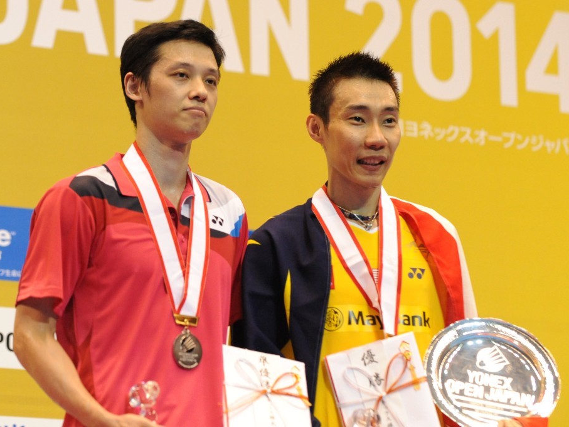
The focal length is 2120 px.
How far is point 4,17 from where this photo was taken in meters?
7.44

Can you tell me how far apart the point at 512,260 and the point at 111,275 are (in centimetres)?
393

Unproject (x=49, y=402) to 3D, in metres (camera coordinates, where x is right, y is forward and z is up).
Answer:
(-0.79, 7.13, -0.64)

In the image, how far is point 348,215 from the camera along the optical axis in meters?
6.00

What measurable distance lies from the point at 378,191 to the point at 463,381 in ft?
2.69

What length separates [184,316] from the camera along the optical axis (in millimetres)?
5081

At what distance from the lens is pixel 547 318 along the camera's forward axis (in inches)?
341

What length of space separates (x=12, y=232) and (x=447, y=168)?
2223mm

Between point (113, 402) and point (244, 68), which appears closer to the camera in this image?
point (113, 402)

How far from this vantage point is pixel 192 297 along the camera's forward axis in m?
5.13

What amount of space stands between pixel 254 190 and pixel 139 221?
9.42ft

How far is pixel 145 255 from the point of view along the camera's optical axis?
16.7 ft

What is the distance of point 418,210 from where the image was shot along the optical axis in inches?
242

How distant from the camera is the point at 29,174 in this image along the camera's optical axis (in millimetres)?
7337

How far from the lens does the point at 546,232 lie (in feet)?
29.1

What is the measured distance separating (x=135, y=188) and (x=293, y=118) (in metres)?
3.04

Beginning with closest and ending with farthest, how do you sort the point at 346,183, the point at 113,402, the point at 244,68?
the point at 113,402, the point at 346,183, the point at 244,68

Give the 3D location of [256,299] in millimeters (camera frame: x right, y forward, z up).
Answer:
(-73, 5597, -228)

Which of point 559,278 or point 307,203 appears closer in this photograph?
point 307,203

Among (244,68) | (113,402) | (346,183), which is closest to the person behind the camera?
(113,402)

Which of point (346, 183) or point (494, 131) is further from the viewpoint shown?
point (494, 131)

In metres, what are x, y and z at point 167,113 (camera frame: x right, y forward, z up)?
(-0.30, 5.41, 0.26)

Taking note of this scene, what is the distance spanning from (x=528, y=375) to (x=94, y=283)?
1.24 m
